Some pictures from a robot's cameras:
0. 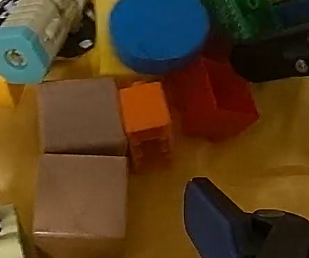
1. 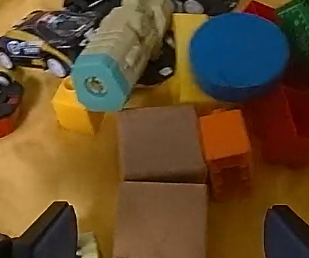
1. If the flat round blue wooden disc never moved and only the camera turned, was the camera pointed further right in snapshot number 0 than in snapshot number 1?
yes
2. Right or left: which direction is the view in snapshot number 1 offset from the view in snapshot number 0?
left
